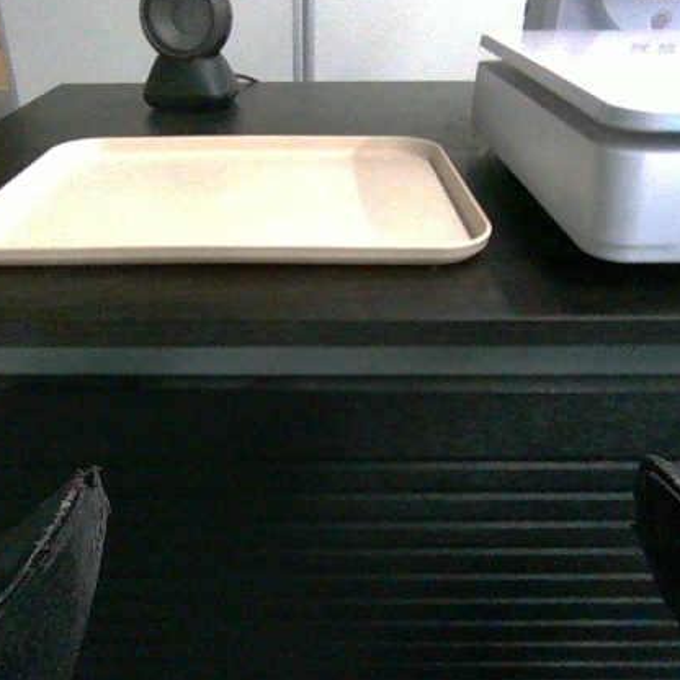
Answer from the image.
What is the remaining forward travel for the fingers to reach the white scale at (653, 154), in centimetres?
22.1 centimetres ahead.
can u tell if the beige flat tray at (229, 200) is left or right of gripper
For the beige flat tray at (229, 200), it's left.
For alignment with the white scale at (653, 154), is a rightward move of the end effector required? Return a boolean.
true
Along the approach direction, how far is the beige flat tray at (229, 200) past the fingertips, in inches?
Looks like 14.2 inches.
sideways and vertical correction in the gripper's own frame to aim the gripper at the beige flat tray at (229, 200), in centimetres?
Go 6.1 centimetres to the left and 8.3 centimetres down.
